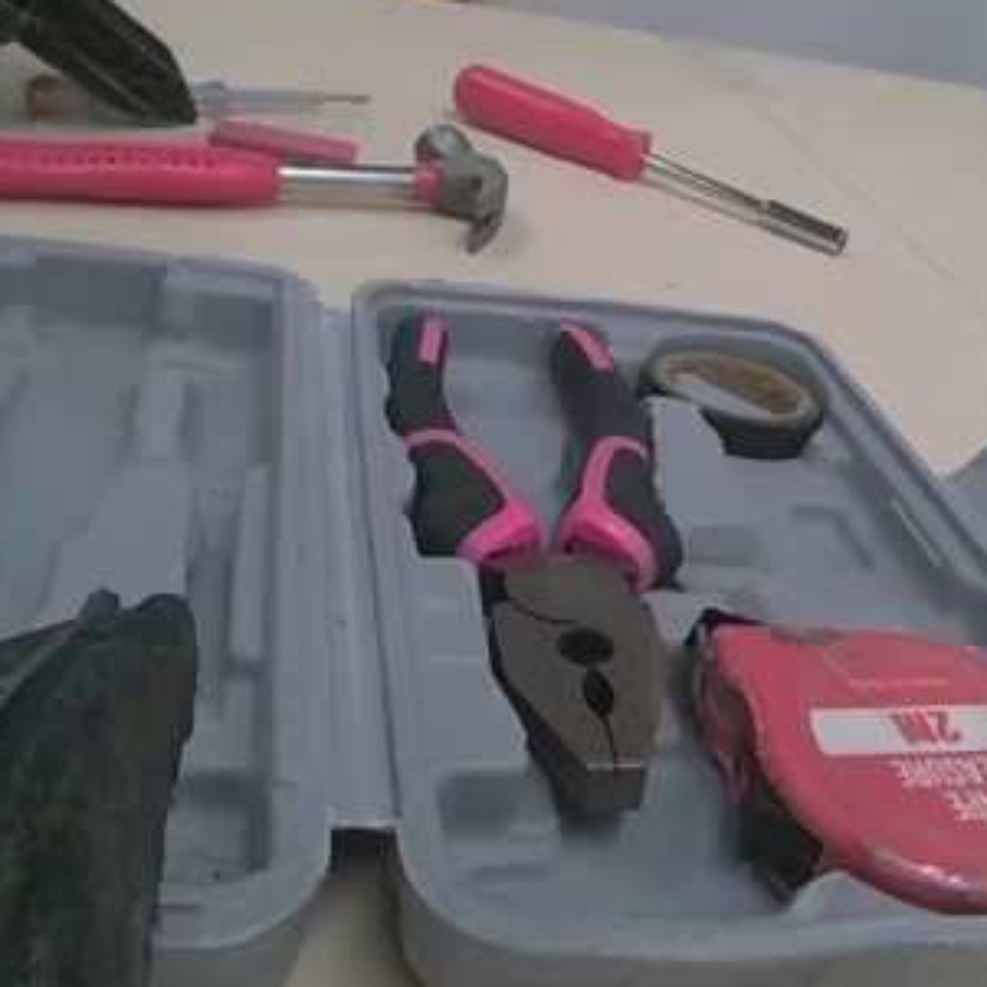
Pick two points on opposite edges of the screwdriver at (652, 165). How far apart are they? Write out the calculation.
True span ≈ 17.8 cm
Endpoints: (458, 85), (843, 244)
Span in pixels = √((843 - 458)² + (244 - 85)²) = 417 px
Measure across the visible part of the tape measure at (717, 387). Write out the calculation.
True span ≈ 4.3 cm
Endpoints: (660, 351), (805, 442)
Span in pixels = √((805 - 660)² + (442 - 351)²) = 171 px
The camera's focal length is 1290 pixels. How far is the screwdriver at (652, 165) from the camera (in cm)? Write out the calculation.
Distance = focal length × true span / span in pixels = 1290 × 17.8 / 417 = 55.1 cm
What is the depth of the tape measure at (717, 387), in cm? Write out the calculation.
Distance = focal length × true span / span in pixels = 1290 × 4.3 / 171 = 32.4 cm
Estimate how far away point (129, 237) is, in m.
0.381
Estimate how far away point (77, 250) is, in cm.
28.7
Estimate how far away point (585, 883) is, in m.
0.187
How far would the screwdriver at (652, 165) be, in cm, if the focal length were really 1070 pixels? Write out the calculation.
Distance = focal length × true span / span in pixels = 1070 × 17.8 / 417 = 45.7 cm
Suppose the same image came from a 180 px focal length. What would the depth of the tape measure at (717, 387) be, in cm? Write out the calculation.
Distance = focal length × true span / span in pixels = 180 × 4.3 / 171 = 4.5 cm
